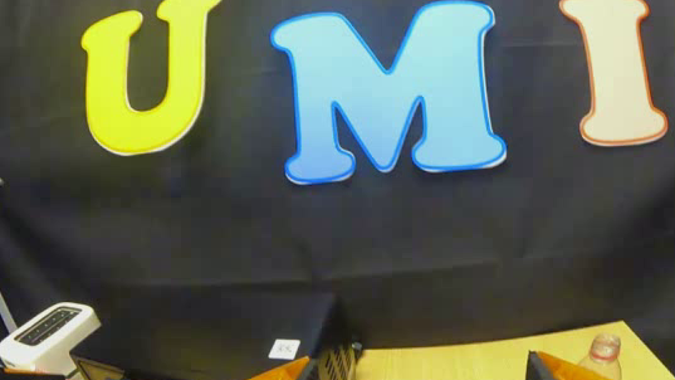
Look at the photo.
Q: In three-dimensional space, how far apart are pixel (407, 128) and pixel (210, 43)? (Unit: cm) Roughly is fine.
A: roughly 35 cm
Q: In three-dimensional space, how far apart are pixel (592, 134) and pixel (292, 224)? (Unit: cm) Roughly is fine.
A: roughly 48 cm
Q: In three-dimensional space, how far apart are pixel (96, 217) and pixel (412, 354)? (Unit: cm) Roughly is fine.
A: roughly 66 cm
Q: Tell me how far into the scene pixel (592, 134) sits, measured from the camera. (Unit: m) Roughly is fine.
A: roughly 0.50 m
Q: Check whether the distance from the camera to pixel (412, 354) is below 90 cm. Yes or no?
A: yes
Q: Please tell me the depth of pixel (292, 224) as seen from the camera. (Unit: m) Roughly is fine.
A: roughly 0.62 m
